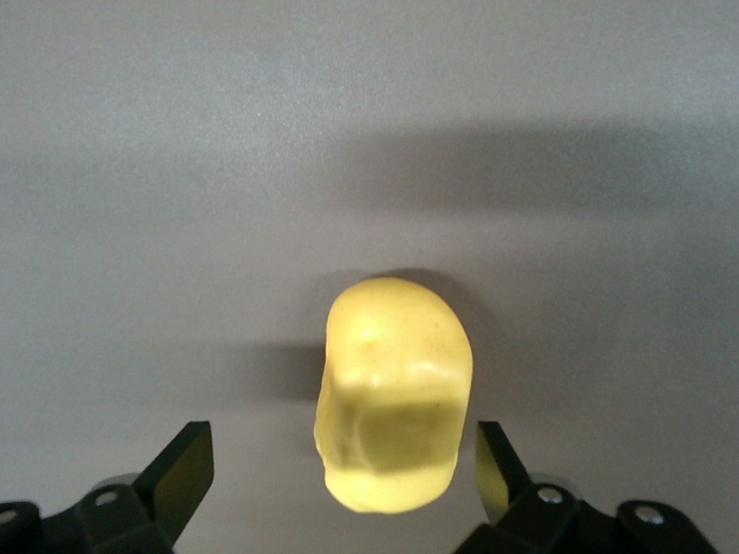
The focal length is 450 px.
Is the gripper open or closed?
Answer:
The gripper is open.
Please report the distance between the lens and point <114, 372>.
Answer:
~202 mm
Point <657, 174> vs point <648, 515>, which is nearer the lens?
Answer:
Point <648, 515>
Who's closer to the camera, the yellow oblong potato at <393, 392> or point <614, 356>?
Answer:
The yellow oblong potato at <393, 392>
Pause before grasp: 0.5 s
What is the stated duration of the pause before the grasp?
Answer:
0.5 s
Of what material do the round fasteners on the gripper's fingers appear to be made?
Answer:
Shiny metal
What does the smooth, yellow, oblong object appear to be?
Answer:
It appears to be a potato.
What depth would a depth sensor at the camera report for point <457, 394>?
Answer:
~147 mm
